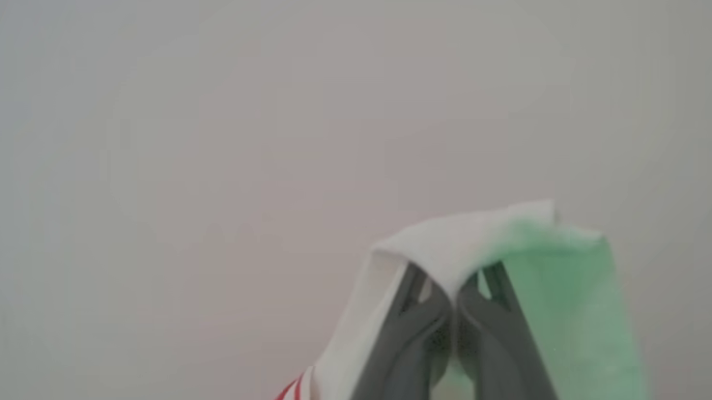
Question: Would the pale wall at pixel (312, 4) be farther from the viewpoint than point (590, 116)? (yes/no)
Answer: Yes

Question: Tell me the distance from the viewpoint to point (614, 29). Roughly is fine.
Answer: 28 centimetres

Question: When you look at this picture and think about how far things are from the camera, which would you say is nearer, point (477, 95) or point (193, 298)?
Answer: Point (477, 95)

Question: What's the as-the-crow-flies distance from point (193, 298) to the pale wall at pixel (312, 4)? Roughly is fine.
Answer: 25 centimetres

